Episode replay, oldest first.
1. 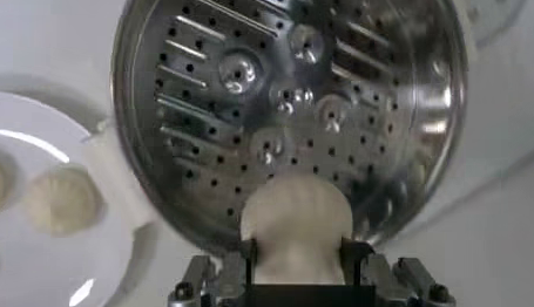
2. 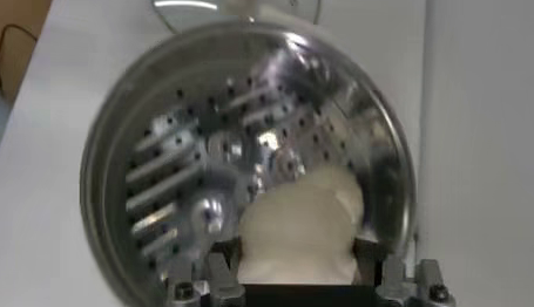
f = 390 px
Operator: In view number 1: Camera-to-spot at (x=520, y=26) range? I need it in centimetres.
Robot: 53.9 centimeters
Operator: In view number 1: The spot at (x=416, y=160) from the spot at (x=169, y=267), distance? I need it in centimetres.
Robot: 33.9 centimeters
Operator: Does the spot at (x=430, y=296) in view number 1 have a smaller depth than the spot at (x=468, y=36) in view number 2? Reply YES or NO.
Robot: YES
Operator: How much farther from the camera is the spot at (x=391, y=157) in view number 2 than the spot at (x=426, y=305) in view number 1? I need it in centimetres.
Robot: 22.3 centimeters
